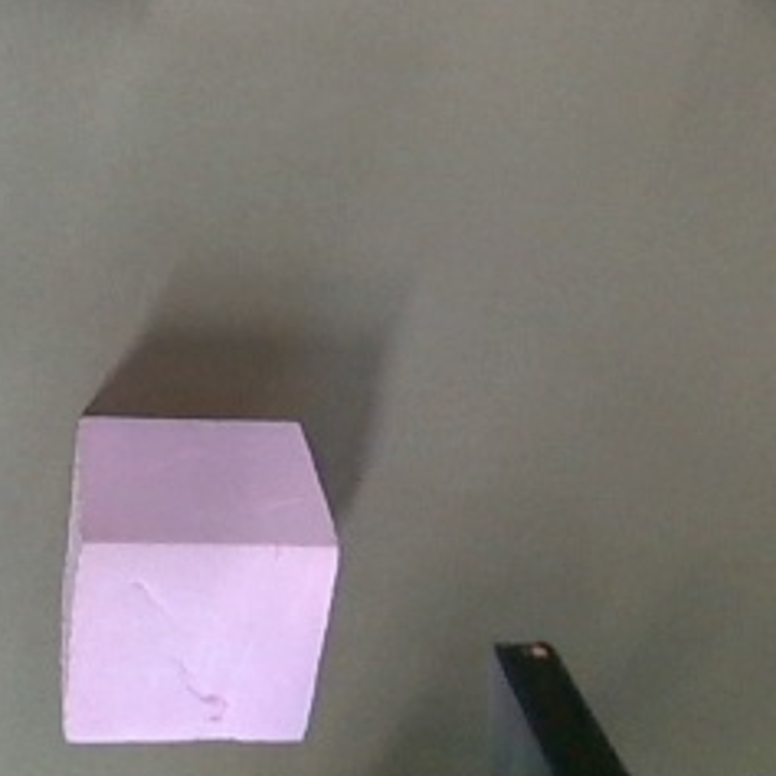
- Does the pink block at pixel (204, 541) measure under 0.04 m across? (yes/no)
= No.
- To place the pink block at pixel (204, 541) at the horizontal centre of the image, should we move it left or right?
= right
